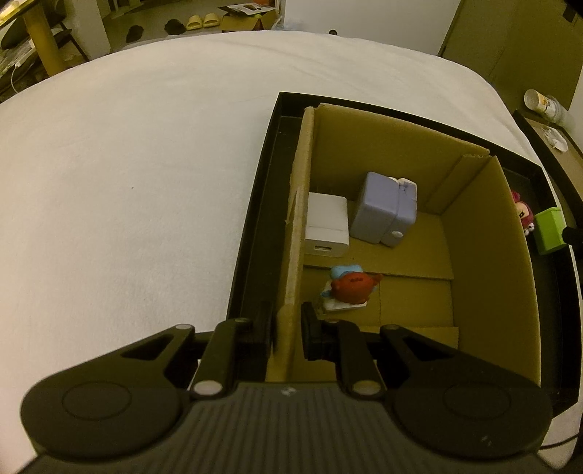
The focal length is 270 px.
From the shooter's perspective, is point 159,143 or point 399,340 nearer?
point 399,340

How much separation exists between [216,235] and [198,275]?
0.126ft

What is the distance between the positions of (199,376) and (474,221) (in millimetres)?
228

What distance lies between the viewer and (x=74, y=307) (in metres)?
0.188

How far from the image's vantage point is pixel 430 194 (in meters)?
0.219

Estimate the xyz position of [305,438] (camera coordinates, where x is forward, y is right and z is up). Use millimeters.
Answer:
(43, 3, -38)

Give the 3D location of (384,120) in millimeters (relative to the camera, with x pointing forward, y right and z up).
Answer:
(169, 68, 86)

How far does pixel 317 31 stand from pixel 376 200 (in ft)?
4.771

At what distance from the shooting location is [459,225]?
0.212 metres

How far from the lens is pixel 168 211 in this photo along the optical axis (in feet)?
0.774

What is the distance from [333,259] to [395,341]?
13.6 cm

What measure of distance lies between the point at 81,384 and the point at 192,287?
161 millimetres

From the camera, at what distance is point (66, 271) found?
201 millimetres

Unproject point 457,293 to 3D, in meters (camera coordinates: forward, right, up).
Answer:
(0.205, 0.151, -0.045)

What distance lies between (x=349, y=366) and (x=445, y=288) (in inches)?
7.59

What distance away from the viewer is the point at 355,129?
17.8 cm

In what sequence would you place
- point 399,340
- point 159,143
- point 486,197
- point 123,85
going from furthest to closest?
point 123,85, point 159,143, point 486,197, point 399,340

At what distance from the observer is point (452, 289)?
21.4 cm

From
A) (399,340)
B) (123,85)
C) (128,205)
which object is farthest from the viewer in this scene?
(123,85)

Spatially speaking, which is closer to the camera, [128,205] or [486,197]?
[486,197]

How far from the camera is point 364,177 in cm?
21.5

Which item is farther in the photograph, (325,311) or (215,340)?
(325,311)

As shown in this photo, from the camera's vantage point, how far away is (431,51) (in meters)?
1.175
